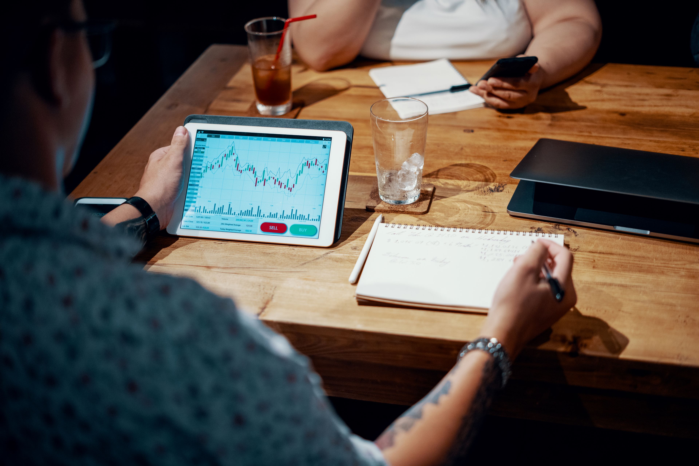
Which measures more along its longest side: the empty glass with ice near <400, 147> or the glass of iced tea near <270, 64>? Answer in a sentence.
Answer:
The bigger one is the glass of iced tea.
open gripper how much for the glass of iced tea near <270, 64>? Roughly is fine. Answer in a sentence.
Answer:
I'd say 0.07 m.
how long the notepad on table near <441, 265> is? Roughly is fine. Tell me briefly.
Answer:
close to 0.24 m
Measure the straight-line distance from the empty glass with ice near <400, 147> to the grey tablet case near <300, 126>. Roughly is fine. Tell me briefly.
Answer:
Looks like 0.14 m.
